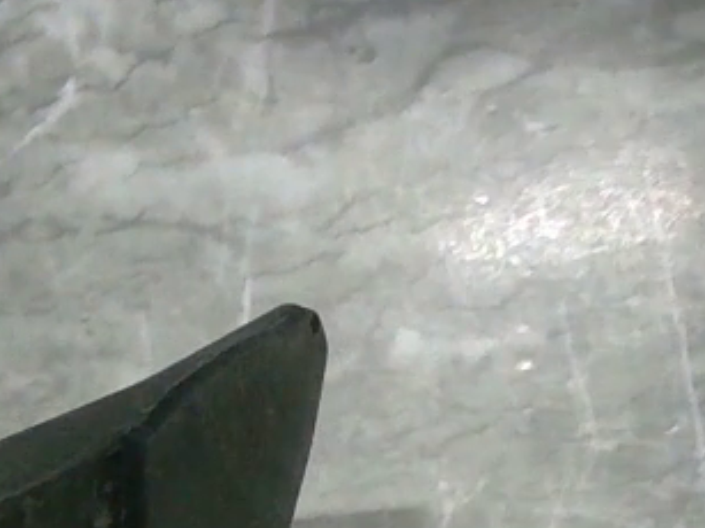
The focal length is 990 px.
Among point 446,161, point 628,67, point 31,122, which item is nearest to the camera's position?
point 628,67

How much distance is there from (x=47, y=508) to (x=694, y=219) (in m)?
0.131

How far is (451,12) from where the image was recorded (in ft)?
0.570

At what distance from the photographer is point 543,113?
178 millimetres

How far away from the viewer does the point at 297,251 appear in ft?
0.685

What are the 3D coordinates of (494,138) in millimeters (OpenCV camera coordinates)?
(27, -23, 183)

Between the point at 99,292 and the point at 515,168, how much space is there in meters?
0.096

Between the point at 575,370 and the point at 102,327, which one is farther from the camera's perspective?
the point at 102,327

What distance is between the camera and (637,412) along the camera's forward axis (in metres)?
0.206

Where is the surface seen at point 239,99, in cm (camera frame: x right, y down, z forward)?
(-2.0, -3.1, 19.5)

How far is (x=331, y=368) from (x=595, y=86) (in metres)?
0.087

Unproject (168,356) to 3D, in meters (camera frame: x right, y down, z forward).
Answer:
(-0.038, 0.020, 0.232)

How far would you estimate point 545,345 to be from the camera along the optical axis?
0.669 feet

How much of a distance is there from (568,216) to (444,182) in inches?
0.97

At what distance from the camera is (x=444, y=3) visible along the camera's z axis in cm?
17.3

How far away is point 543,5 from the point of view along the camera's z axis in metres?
0.168

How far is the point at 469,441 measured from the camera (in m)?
0.222

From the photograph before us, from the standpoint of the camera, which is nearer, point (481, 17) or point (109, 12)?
point (481, 17)

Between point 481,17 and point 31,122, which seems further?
point 31,122

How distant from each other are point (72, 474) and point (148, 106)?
0.120 metres

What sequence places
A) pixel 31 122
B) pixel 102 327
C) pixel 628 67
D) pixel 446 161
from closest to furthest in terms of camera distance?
1. pixel 628 67
2. pixel 446 161
3. pixel 31 122
4. pixel 102 327

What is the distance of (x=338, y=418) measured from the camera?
229 mm

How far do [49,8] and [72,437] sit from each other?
116 mm
